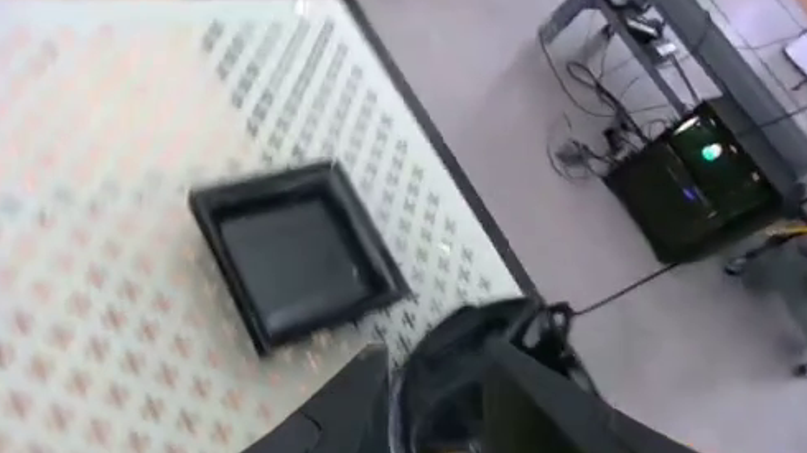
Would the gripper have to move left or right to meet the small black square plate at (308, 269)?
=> Confirmed: left.
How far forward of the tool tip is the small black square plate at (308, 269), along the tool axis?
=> Roughly 0.088 meters.
